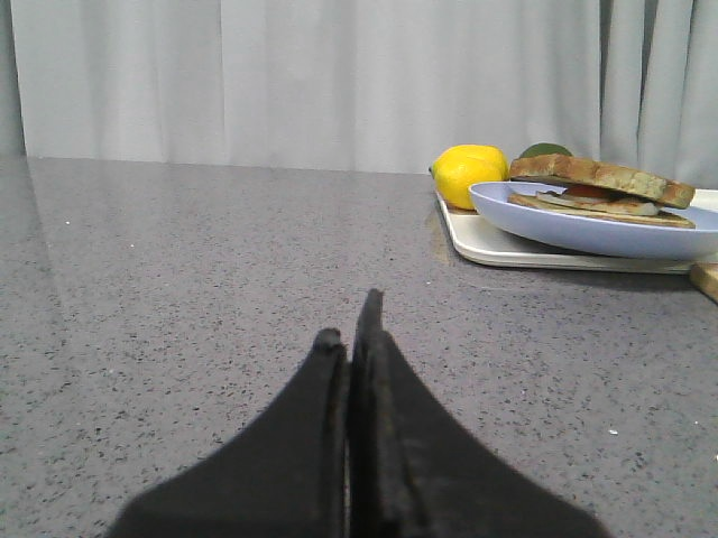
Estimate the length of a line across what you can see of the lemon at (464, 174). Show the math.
Actual span ~ 5.8 cm
Endpoints: (442, 197), (480, 159)
Apparent span = sqrt((480 - 442)**2 + (197 - 159)**2) = 54 px
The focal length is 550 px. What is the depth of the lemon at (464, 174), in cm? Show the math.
Depth = focal length * actual span / apparent span = 550 * 5.8 / 54 = 59.1 cm
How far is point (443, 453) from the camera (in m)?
0.070
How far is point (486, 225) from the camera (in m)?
0.555
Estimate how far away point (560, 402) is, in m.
0.279
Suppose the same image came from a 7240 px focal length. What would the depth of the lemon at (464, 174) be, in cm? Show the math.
Depth = focal length * actual span / apparent span = 7240 * 5.8 / 54 = 777.6 cm
